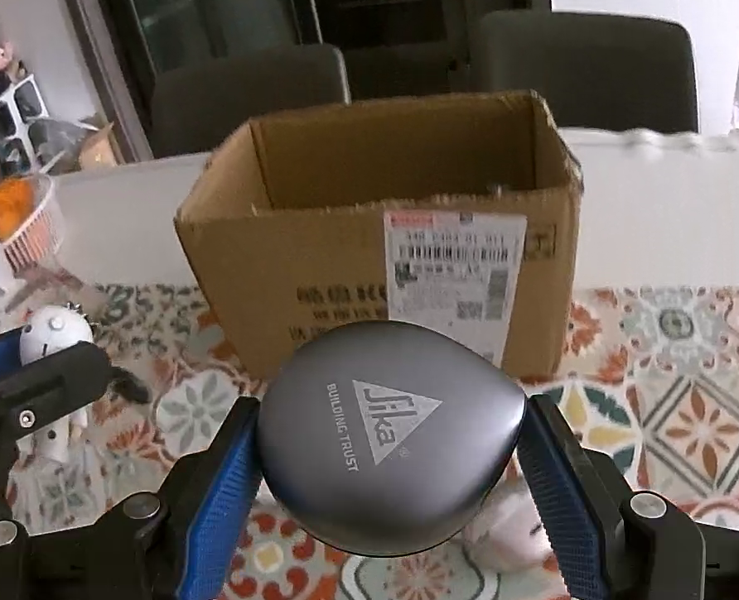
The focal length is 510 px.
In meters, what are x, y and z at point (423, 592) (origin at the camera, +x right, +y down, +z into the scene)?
(0.029, 0.166, 0.254)

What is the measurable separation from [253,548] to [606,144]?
575 millimetres

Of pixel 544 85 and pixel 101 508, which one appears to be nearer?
pixel 101 508

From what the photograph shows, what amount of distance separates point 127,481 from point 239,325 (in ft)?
0.501

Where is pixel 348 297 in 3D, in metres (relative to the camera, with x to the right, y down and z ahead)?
(-0.013, -0.001, 0.306)

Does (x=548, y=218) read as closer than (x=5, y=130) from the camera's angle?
Yes

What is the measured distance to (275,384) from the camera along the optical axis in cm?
11.1

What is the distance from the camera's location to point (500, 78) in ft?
2.446

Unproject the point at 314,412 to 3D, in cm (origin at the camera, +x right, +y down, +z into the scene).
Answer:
(-1.1, 2.3, 10.3)

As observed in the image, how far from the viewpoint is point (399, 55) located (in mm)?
2501

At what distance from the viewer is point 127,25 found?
150.7cm

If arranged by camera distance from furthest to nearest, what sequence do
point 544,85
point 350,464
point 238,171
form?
point 544,85
point 238,171
point 350,464

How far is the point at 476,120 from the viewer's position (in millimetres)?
360

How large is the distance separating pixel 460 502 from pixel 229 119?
772 mm

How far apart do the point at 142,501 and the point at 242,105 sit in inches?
29.91

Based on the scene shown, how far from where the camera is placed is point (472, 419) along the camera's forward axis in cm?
10.1

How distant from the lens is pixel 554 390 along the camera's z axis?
335mm

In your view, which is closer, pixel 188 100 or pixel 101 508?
pixel 101 508

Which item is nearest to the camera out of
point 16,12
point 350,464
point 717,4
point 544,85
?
point 350,464

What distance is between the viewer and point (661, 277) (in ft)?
1.282

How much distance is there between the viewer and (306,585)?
0.881ft

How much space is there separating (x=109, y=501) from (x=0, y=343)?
0.241 m

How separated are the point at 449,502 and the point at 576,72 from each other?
0.790 metres
